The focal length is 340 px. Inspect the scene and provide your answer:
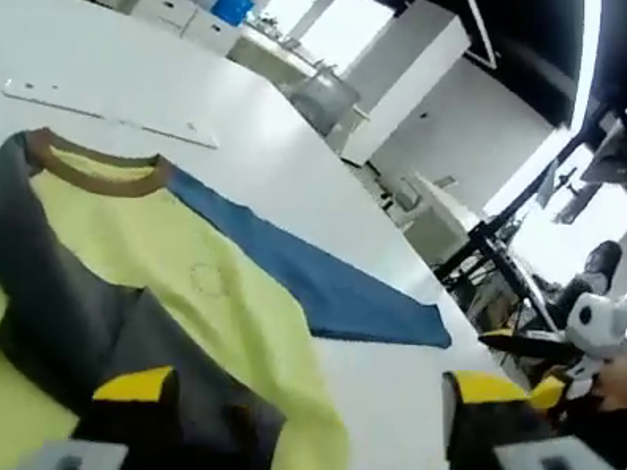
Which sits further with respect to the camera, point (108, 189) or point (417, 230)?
point (417, 230)

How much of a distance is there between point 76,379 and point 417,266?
0.62 metres

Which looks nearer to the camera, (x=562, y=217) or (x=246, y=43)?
(x=562, y=217)

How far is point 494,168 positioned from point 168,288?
16.534ft

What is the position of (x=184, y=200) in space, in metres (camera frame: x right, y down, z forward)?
(-0.123, -0.033, 0.302)

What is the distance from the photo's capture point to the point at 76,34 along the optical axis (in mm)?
395

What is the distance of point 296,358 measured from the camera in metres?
0.23

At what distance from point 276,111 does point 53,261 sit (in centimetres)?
76.1

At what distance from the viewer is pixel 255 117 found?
653 millimetres

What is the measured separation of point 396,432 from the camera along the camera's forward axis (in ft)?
0.86

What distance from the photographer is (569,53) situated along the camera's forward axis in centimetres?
235.2

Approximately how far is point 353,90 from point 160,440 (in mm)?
3051

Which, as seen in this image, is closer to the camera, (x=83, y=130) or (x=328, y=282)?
(x=83, y=130)

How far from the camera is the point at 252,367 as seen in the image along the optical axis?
0.694 ft

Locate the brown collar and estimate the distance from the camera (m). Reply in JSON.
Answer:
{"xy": [127, 185], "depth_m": 0.257}

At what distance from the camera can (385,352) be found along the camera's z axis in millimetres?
351

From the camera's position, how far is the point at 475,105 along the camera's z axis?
4.46m

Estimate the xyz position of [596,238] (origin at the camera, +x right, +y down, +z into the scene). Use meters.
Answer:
(3.733, 0.042, 3.237)
